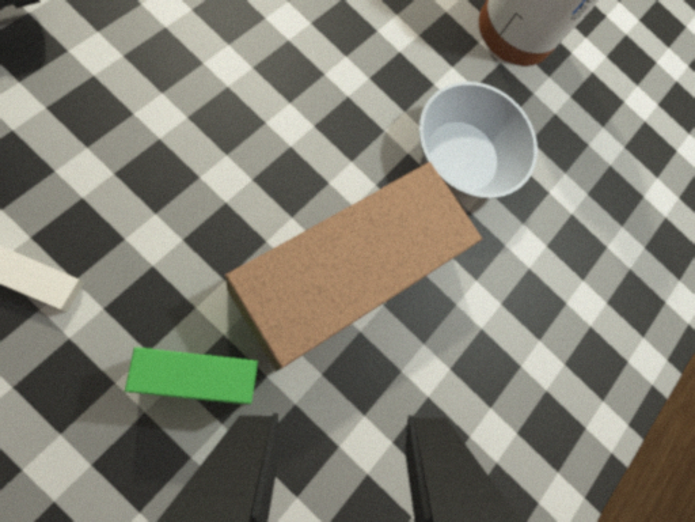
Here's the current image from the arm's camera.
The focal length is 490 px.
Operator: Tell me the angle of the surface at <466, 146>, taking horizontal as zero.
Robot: about 0°
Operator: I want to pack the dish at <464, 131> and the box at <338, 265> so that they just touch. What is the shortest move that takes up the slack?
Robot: about 0.7 cm
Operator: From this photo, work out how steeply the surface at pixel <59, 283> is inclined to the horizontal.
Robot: about 0°
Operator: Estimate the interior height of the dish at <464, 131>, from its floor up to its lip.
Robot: about 2.4 cm
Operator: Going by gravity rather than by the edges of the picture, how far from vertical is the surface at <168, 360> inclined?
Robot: about 90°
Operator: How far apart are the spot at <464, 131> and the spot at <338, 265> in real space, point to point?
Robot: about 14.6 cm
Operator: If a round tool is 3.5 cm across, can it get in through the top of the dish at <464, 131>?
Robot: yep
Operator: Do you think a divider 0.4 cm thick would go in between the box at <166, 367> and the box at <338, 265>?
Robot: yep
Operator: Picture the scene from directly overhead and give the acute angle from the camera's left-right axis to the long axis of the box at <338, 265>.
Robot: about 33°
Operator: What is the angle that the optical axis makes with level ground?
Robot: about 71°
